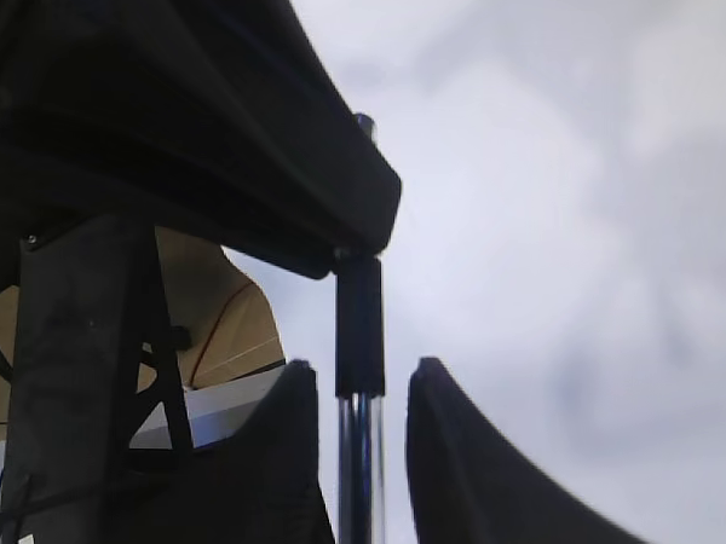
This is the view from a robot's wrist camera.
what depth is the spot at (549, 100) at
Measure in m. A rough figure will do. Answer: It's about 0.33 metres away.
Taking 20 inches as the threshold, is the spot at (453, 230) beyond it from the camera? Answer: Nope.
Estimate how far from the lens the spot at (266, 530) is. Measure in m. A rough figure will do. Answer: 0.07 metres, roughly.
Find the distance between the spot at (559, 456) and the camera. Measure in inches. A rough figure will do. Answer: 11 inches.
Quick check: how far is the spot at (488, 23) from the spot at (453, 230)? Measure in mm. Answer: roughly 129 millimetres
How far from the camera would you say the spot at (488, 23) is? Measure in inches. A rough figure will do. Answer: Roughly 14 inches.
